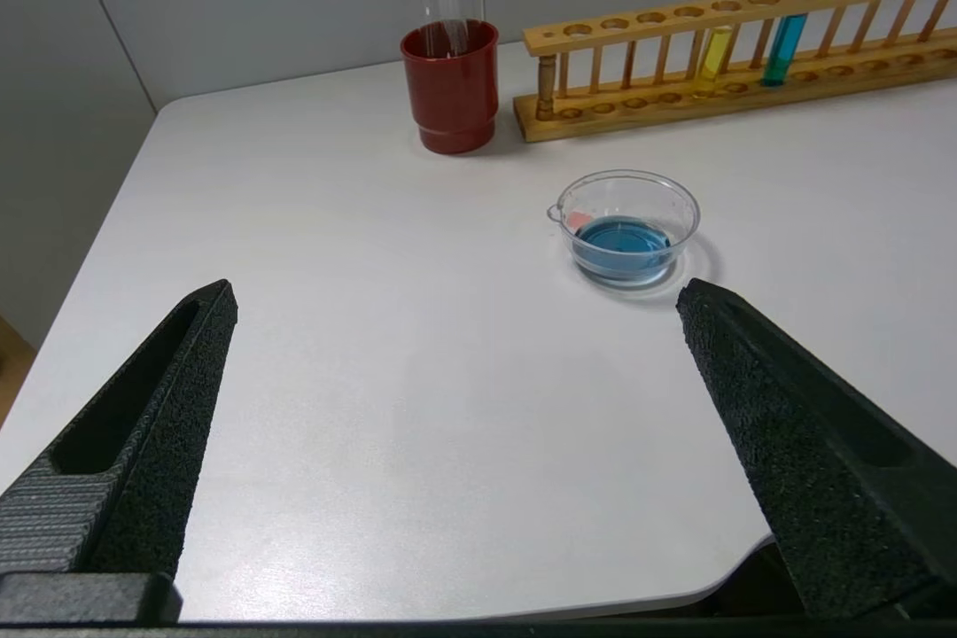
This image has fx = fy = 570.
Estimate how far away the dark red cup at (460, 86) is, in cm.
47.7
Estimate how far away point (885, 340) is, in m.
0.318
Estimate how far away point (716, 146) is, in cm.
45.9
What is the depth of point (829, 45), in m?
0.493
